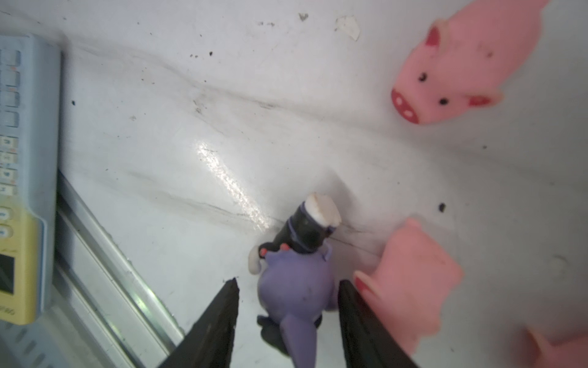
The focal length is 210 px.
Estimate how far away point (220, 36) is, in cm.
10.9
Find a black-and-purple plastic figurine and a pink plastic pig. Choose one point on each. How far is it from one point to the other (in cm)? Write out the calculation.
Black-and-purple plastic figurine: at (297, 290), depth ≈ 8.0 cm
Pink plastic pig: at (474, 49), depth ≈ 7.1 cm
Gap across the image ≈ 10.3 cm
Depth gap = 8.0 − 7.1 = 0.9 cm
Straight-line distance = √(gap across the image² + depth gap²) = √(10.3² + 0.9²) = 10.3 cm
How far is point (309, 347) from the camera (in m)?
0.078
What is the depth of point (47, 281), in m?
0.133
